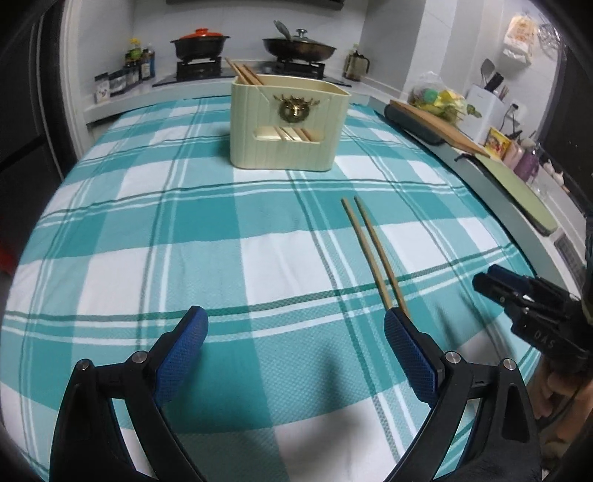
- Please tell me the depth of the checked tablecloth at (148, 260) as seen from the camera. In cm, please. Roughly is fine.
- Roughly 19 cm from the viewpoint.
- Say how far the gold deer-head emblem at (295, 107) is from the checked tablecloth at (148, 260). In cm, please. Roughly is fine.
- Roughly 24 cm.
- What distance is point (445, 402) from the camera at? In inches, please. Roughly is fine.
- About 2 in.
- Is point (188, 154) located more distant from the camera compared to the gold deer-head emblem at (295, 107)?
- Yes
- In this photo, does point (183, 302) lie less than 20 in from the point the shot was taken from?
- Yes
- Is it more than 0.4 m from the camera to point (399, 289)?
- No
